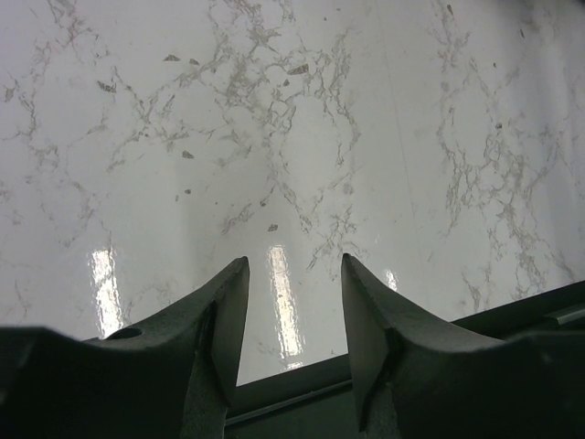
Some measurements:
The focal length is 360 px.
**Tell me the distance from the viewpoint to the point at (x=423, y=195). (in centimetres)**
41.7 centimetres

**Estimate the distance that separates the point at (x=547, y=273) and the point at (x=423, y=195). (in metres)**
0.225 metres

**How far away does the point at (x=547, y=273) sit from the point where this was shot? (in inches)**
18.9 inches

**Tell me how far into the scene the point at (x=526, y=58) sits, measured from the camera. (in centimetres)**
49.8 centimetres

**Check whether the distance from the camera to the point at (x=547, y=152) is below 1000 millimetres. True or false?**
True

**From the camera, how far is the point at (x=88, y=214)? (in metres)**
0.297 metres

